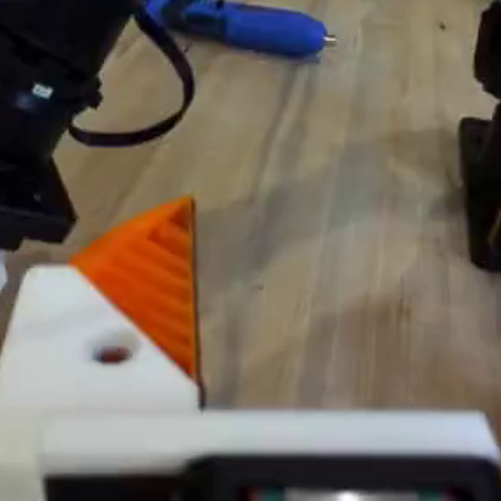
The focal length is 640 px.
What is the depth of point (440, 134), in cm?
57.1
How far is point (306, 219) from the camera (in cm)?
46.1
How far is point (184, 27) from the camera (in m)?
0.701
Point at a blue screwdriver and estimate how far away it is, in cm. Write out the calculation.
Position in the image: (267, 30)
Opposite edges: (236, 47), (244, 4)
Size in pixels = sqrt((244 - 236)**2 + (47 - 4)**2) = 44 px
Actual size ~ 4.6 cm
Distance from the camera = focal length * actual size / size in pixels = 640 * 4.6 / 44 = 66.9 cm
